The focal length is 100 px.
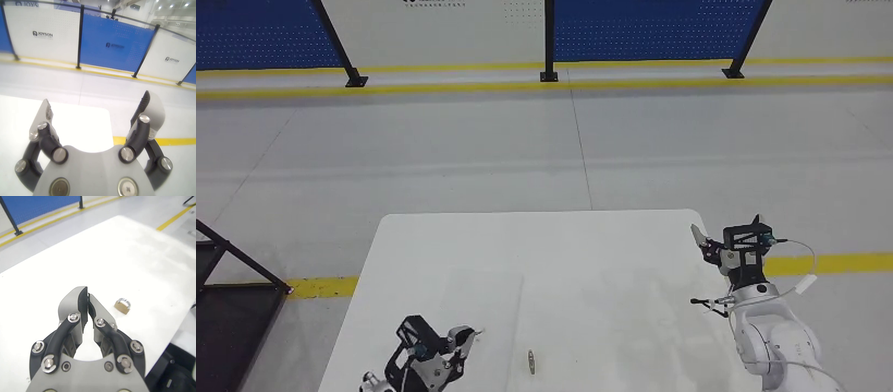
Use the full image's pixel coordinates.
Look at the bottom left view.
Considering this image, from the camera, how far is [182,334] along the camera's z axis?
1.814 feet

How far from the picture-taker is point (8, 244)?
4.562 feet

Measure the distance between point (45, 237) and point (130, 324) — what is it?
1.816 meters

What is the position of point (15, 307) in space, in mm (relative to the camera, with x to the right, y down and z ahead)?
(-276, 44, 308)

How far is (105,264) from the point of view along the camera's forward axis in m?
0.421

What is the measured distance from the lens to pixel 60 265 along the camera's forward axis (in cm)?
41.2

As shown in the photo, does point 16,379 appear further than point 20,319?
No

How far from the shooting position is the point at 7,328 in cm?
27.3

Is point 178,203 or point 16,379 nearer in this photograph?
point 16,379

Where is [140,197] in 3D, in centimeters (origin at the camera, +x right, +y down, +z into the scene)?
(113.5, -257.6, 260.0)

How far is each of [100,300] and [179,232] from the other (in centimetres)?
237.0

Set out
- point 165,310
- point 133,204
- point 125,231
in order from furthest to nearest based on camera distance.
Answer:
point 133,204, point 125,231, point 165,310

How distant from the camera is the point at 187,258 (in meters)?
0.468

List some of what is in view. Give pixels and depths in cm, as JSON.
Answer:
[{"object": "lock", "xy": [122, 306], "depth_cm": 29.1}]

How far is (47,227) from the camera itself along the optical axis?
165.9cm

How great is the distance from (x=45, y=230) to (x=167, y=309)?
6.662ft

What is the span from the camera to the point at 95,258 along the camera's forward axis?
1.433 feet

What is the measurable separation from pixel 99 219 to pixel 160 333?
86.80 inches
